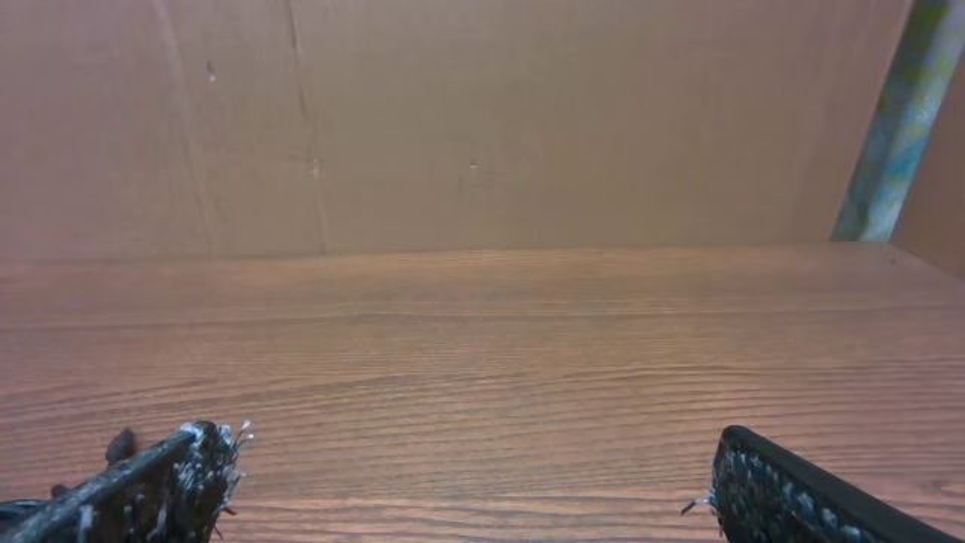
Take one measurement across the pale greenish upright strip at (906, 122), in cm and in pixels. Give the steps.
True size: about 7.1 cm
Endpoints: (875, 111), (931, 132)
Size in the image = sqrt((931 - 875)^2 + (132 - 111)^2) = 60 px
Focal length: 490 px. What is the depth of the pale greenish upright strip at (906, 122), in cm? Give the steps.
Depth = focal length * true size / size in the image = 490 * 7.1 / 60 = 58.0 cm
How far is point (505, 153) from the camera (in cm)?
59.0
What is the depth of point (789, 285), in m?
0.538
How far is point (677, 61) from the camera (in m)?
0.551
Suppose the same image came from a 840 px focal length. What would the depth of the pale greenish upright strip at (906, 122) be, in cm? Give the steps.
Depth = focal length * true size / size in the image = 840 * 7.1 / 60 = 99.4 cm
